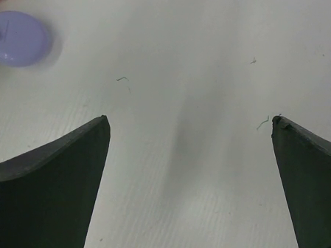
[INFO] the purple disc located at <19, 38> L/R: Left.
[INFO] measured depth of the purple disc located at <19, 38>: 234 millimetres.
